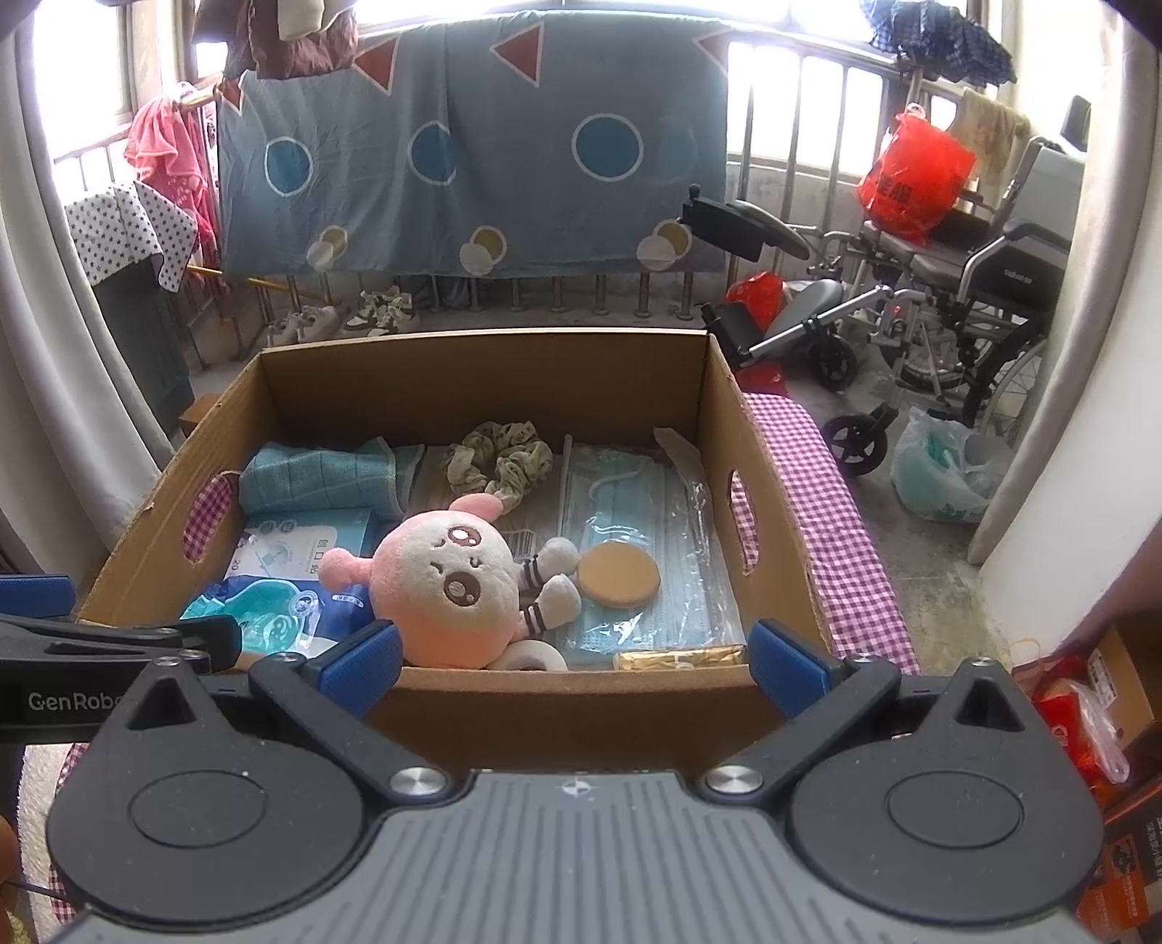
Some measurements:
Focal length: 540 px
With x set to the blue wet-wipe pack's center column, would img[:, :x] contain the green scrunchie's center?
no

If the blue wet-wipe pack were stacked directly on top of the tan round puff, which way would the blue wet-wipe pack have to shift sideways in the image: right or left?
right

